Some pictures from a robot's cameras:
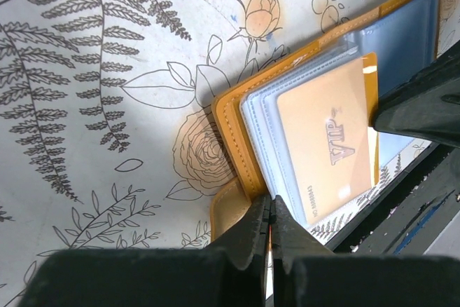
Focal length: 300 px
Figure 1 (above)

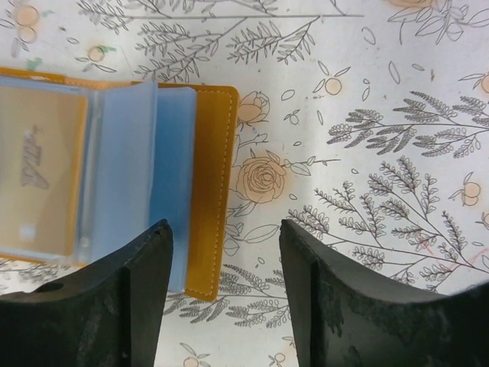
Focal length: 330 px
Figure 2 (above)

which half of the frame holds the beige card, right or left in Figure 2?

left

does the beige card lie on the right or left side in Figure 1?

right

